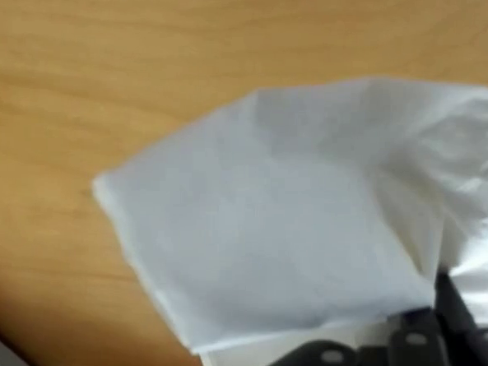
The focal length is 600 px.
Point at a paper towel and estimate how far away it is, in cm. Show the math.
Pixel: (349, 186)
Edges: (408, 81), (425, 306)
Size in pixels = √((425 - 408)² + (306 - 81)²) = 226 px
Actual size ≈ 5.6 cm
Distance = focal length · actual size / size in pixels = 600 · 5.6 / 226 = 14.9 cm
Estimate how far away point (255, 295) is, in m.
0.16
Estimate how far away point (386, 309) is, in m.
0.15
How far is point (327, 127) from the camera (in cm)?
15.1
